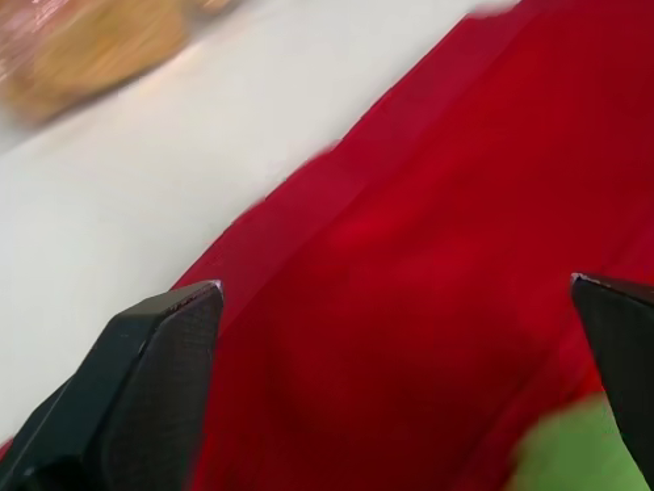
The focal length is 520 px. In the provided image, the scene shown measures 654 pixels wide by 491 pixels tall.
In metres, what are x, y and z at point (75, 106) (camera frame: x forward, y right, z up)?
(0.324, -0.155, 0.085)

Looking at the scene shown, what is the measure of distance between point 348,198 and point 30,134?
0.213 metres

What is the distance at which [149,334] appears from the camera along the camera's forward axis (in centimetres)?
7.0

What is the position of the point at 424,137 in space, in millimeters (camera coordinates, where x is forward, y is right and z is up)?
(228, 43, 48)

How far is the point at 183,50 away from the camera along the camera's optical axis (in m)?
0.342

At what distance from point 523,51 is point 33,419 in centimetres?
26.2

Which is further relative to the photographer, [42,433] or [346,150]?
[346,150]

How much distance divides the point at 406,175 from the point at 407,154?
14 mm

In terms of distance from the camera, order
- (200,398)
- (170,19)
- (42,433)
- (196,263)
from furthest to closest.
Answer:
(170,19)
(196,263)
(200,398)
(42,433)

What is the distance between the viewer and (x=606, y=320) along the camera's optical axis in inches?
3.47

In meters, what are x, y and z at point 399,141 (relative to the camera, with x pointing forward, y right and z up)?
(0.230, 0.033, 0.047)

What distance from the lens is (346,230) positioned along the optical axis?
20.1 centimetres

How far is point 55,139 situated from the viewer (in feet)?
0.988

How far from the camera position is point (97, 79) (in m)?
0.320

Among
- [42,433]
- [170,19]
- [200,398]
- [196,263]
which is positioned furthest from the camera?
[170,19]

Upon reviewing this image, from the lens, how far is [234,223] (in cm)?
21.9

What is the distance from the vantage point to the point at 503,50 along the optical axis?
0.257 m

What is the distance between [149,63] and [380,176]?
0.200 meters

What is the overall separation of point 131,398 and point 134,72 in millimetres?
314

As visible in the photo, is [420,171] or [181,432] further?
[420,171]

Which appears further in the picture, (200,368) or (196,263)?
(196,263)

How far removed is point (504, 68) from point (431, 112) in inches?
1.82

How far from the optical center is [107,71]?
1.048ft
